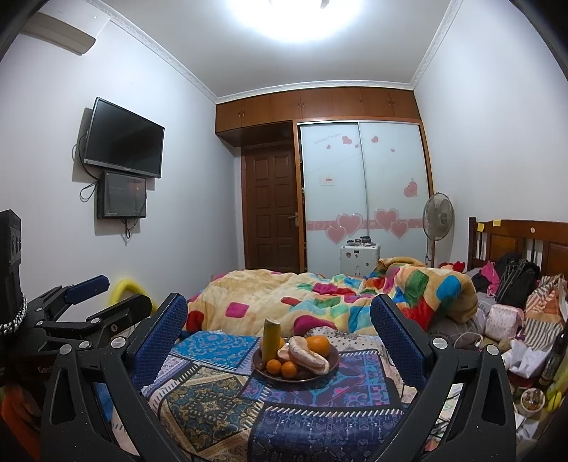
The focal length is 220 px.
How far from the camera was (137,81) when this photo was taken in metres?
1.159

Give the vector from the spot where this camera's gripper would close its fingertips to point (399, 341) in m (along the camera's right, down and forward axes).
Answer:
(0.054, 0.011, -0.050)

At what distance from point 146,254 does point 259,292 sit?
1013 millimetres

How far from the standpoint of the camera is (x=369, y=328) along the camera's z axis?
0.684 metres

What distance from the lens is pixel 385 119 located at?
2.045 meters

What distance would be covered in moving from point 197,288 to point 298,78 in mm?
2626

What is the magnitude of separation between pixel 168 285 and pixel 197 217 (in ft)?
2.645

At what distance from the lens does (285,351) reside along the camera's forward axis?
16.40 inches

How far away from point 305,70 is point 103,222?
7.923 ft

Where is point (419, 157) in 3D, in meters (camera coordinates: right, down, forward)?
(1.610, -0.887, 2.002)

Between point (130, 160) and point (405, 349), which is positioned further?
point (130, 160)

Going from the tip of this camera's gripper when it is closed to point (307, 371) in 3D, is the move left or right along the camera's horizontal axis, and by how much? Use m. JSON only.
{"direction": "right", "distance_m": 0.058}

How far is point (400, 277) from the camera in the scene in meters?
0.905

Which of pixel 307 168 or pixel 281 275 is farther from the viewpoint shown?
pixel 307 168

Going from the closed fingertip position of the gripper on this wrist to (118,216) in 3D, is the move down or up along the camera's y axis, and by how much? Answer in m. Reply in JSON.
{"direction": "up", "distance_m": 0.161}

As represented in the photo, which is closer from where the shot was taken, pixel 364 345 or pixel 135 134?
pixel 364 345

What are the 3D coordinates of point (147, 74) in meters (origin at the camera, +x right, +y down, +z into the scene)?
(-1.101, -1.362, 1.235)

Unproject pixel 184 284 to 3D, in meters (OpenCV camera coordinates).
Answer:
(-0.886, 0.457, 1.921)

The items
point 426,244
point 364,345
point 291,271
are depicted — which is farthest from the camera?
point 291,271

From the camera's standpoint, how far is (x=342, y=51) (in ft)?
5.021

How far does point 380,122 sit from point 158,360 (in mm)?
2717

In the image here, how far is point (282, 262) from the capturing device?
3.083m

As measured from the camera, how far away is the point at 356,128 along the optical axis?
2.175m

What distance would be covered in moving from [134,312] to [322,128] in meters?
2.586

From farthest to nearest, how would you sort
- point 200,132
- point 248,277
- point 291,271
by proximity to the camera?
1. point 291,271
2. point 200,132
3. point 248,277

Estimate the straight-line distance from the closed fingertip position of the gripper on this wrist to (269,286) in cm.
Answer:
105.3

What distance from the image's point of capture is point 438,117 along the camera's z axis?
1.521 m
